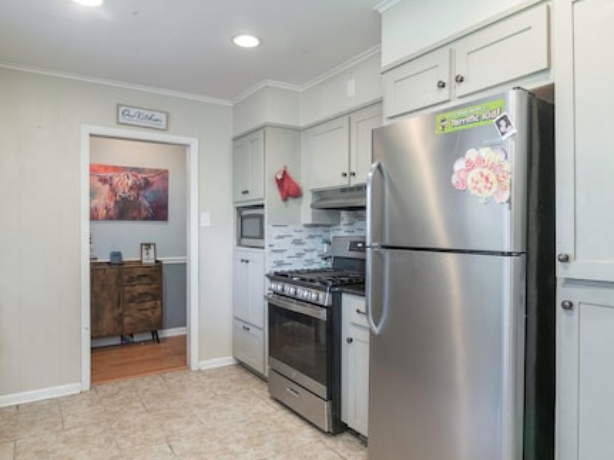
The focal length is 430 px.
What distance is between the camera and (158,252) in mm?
5178

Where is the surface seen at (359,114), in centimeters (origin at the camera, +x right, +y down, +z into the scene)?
(37, -81, 305)

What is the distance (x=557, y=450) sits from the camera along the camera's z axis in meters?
1.48

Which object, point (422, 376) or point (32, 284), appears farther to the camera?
point (32, 284)

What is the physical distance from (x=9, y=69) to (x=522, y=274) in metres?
3.64

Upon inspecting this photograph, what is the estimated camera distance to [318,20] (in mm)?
2493

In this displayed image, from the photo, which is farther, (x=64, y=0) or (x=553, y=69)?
(x=64, y=0)

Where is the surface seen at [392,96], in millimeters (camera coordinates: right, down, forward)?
(440, -691, 2229)

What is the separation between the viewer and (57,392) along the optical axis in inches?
132

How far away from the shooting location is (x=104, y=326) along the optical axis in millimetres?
4597

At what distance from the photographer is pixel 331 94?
10.9 ft

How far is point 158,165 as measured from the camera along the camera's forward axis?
17.1ft

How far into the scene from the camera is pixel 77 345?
135 inches

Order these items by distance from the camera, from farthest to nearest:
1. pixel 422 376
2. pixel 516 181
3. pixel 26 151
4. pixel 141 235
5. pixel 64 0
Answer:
1. pixel 141 235
2. pixel 26 151
3. pixel 64 0
4. pixel 422 376
5. pixel 516 181

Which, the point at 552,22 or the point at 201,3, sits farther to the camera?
the point at 201,3

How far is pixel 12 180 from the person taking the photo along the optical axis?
321cm

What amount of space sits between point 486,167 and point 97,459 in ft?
8.28

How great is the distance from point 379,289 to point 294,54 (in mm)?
1843

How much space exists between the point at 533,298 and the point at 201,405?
2.48 m

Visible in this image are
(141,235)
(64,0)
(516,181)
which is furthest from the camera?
(141,235)

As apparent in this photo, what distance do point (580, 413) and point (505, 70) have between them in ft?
4.14

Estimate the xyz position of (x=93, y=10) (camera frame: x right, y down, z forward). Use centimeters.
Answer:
(-117, -120, 237)

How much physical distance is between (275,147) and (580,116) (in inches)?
98.6
